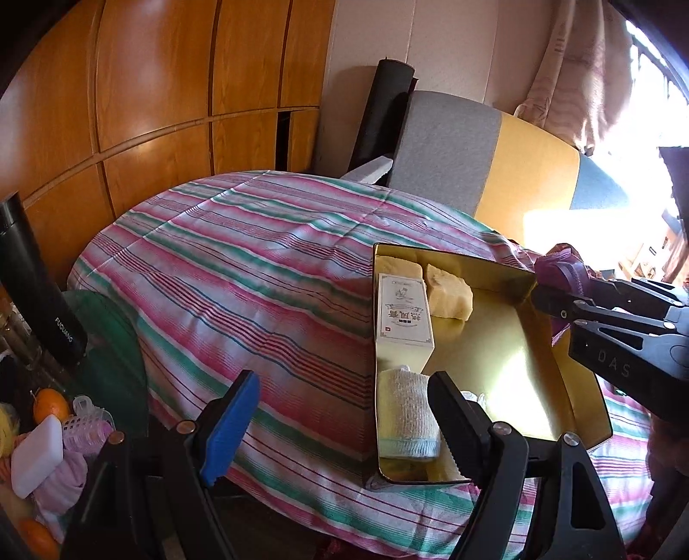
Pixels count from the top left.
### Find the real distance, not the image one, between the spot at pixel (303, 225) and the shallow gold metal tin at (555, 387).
46.5 centimetres.

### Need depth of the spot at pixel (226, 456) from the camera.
7.5 centimetres.

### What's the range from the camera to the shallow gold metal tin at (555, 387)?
24.6 centimetres.

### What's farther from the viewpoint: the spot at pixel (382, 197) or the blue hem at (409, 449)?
The spot at pixel (382, 197).

